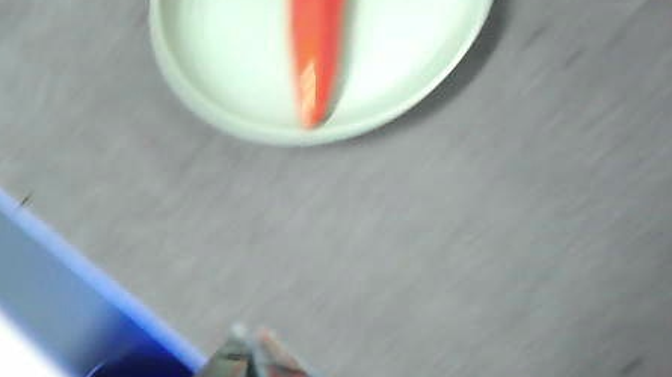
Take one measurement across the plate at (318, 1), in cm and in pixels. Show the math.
Physical span ≈ 20.3 cm
Edges: (151, 1), (491, 1)
Span in the image = 491 − 151 = 340 px
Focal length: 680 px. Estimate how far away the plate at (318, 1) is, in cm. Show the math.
Distance from the camera = focal length × physical span / span in the image = 680 × 20.3 / 340 = 40.6 cm
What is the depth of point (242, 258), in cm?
38.5
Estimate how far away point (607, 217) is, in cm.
34.7
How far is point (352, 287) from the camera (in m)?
0.366
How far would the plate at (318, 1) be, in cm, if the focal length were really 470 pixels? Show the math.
Distance from the camera = focal length × physical span / span in the image = 470 × 20.3 / 340 = 28.1 cm
